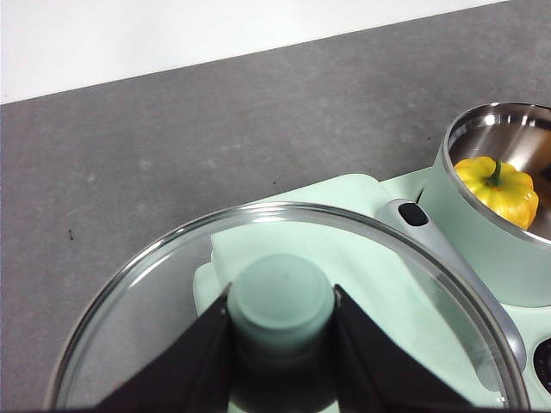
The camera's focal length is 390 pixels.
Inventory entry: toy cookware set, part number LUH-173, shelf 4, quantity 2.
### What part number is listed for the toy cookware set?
LUH-173

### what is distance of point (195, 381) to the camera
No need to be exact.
7cm

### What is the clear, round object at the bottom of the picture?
Lid

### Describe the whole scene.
A clear lid with a metal rim and a pale green knob is in the foreground, over a pale green toy stove. A matching pot with a yellow vegetable inside stands at the right. They are on a dark grey surface with a white area behind it.

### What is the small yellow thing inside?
A round pot

